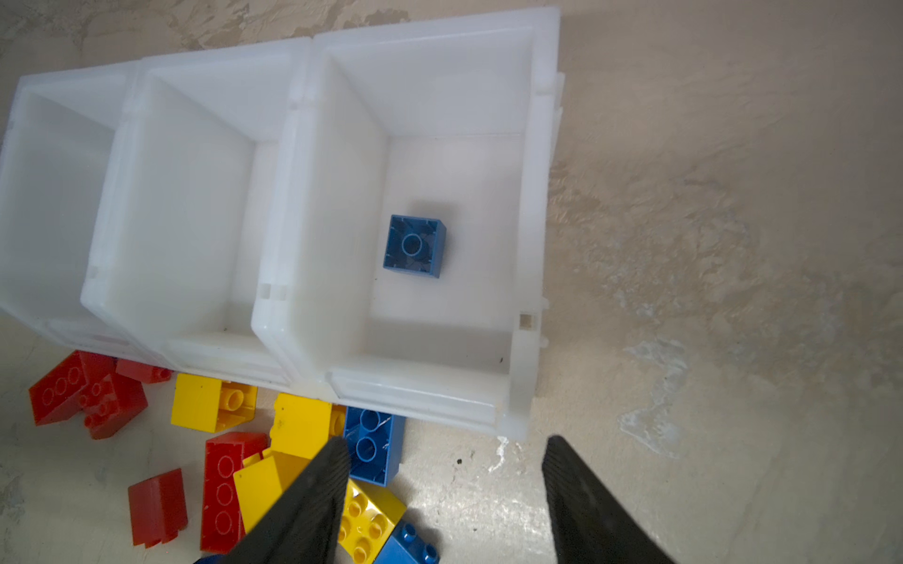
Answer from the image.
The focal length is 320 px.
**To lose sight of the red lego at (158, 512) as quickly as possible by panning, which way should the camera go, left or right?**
right

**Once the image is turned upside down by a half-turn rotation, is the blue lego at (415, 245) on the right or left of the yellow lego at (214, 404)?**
left

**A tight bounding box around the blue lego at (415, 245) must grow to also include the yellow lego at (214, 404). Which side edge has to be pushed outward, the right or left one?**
left

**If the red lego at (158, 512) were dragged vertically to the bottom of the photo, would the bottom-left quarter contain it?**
yes

